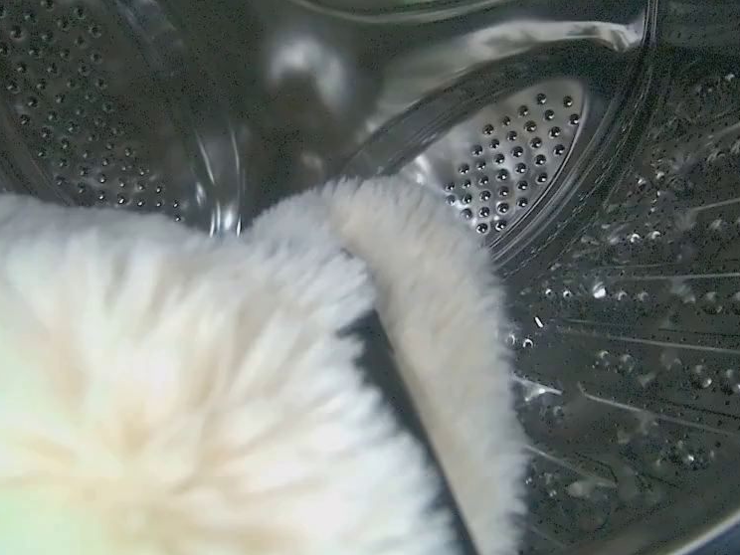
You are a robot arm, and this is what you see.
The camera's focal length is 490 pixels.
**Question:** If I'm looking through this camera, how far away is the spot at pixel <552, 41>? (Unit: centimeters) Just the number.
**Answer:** 36.4

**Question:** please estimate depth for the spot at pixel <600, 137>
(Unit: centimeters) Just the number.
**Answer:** 39.5

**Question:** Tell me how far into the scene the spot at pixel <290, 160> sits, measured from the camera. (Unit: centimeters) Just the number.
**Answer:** 37.7

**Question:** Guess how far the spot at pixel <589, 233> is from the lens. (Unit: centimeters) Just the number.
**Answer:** 40.3

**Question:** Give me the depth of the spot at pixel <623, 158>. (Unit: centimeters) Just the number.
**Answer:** 38.8

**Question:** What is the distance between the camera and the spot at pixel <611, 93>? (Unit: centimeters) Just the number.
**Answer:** 38.2

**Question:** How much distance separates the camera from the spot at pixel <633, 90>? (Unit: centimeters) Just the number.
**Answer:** 37.6

